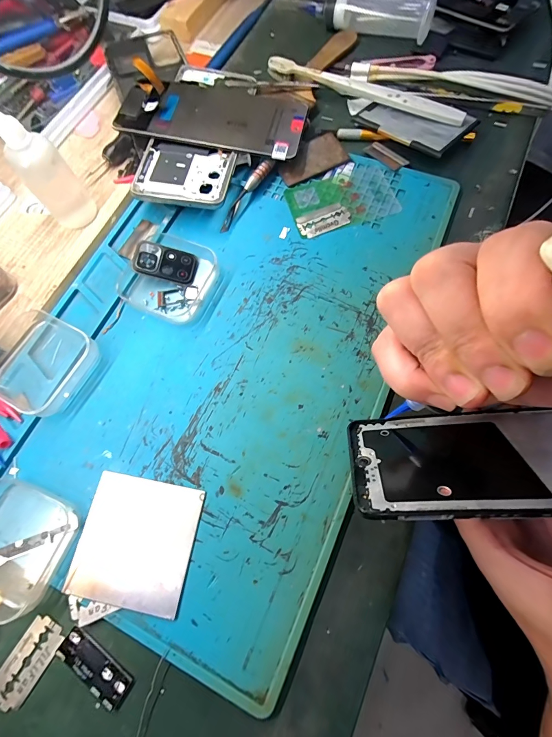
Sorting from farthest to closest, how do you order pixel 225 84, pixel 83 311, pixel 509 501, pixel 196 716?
pixel 225 84 → pixel 83 311 → pixel 196 716 → pixel 509 501

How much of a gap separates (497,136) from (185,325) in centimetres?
31.9

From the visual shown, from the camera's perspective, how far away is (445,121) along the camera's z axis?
27.5cm

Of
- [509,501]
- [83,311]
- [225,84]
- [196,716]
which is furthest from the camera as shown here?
[225,84]

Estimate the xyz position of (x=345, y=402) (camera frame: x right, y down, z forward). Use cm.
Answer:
(4.6, 2.3, 21.5)

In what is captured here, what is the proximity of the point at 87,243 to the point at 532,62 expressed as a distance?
44.6 centimetres

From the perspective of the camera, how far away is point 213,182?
25.7 centimetres

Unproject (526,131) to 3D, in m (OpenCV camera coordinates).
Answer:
(0.221, -0.209, 0.287)

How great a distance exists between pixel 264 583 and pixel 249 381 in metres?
0.12

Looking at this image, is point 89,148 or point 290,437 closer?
point 290,437

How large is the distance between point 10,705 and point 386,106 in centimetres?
48.4

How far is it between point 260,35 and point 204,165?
21.7 cm

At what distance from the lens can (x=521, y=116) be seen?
28.7 centimetres

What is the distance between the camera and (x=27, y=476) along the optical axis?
0.686 feet

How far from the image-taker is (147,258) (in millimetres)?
242

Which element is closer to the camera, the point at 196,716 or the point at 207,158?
the point at 196,716

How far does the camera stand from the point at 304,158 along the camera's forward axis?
0.927ft

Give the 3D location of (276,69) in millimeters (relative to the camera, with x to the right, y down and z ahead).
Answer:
(0, -281, 307)

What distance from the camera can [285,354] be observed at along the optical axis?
9.02 inches

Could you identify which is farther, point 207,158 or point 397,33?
point 397,33

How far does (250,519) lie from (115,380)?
0.435 ft

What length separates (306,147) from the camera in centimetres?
28.5

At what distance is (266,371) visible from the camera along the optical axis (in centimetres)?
22.5
